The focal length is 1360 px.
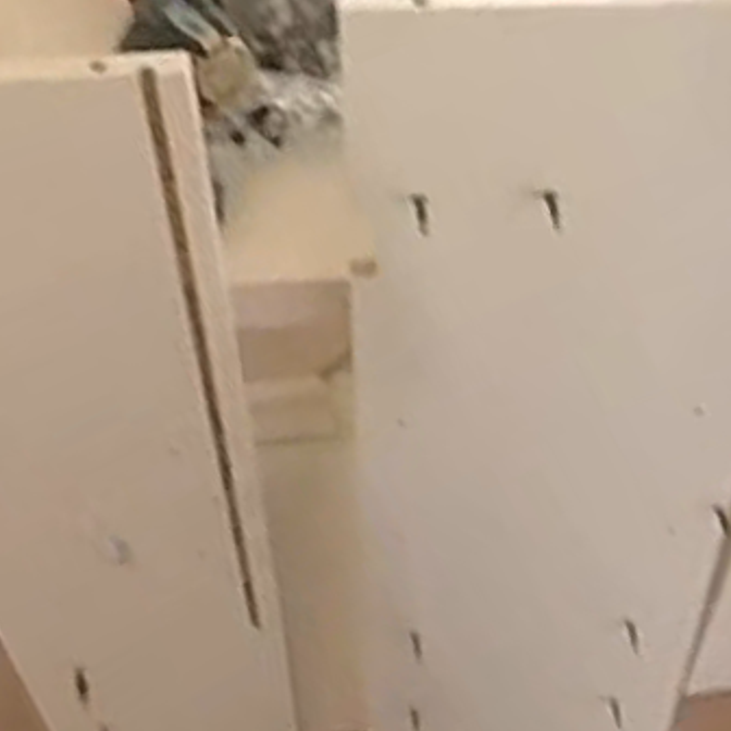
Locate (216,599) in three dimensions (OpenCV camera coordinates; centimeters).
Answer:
(-13.4, 21.2, 125.0)

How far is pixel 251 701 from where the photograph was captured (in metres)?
1.456

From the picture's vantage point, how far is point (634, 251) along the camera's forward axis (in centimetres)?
95.9

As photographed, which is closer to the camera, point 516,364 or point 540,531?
point 516,364

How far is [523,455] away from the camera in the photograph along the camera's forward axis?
117.3 centimetres

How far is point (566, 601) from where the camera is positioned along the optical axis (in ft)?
4.367

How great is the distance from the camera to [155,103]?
2.566 ft

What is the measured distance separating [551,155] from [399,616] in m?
0.594

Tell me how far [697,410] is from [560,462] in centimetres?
13.4

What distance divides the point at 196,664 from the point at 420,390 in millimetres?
459

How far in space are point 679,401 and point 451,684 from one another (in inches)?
18.20

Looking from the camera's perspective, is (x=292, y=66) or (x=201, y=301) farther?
(x=292, y=66)

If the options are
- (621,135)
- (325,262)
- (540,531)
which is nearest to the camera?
(621,135)

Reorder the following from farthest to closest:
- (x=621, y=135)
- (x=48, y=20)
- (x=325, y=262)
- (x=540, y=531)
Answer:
(x=540, y=531) > (x=48, y=20) > (x=325, y=262) > (x=621, y=135)

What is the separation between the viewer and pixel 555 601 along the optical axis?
133.2 centimetres

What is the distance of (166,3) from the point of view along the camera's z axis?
1007 millimetres

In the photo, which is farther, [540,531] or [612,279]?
[540,531]

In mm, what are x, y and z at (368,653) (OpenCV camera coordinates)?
(4, 298, 1420)

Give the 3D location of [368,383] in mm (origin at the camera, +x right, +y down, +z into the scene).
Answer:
(3, 14, 1061)

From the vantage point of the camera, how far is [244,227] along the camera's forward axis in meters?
1.021

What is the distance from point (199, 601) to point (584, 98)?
1.989 feet

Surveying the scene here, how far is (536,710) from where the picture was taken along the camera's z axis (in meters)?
1.474

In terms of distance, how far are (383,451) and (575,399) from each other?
16.5 cm
